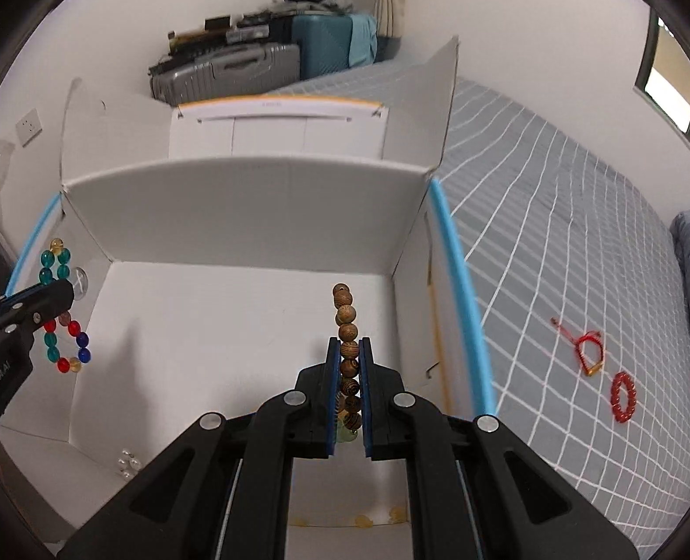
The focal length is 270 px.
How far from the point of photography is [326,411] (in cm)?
7.2

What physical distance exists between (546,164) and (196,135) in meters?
0.819

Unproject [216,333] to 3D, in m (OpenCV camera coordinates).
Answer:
(-0.109, 0.045, 0.207)

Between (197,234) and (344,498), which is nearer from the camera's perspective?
(344,498)

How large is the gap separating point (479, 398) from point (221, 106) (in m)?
0.449

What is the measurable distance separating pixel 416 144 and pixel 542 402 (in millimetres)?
269

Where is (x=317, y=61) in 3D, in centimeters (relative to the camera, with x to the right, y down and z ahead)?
(-9.7, -72.6, 68.0)

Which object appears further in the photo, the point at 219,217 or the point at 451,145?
the point at 451,145

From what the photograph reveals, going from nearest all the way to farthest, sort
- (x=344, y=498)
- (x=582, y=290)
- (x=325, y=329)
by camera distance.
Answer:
1. (x=344, y=498)
2. (x=325, y=329)
3. (x=582, y=290)

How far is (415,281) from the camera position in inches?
7.17

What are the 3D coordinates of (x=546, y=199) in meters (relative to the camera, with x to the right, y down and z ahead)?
(0.420, -0.169, 0.430)

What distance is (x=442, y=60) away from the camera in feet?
0.483

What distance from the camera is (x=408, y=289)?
20.0 centimetres

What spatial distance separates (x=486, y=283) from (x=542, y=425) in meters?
0.165

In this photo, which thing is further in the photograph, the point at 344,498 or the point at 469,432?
the point at 344,498

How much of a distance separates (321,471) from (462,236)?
0.295 metres

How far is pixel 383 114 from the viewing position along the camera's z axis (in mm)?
337

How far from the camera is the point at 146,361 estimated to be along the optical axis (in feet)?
0.598

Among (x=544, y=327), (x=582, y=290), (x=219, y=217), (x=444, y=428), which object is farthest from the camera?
(x=582, y=290)

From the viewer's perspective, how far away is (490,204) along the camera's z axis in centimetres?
37.4

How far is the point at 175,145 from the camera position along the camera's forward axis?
326mm

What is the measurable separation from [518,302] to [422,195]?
18.8cm

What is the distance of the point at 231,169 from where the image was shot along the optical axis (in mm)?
156
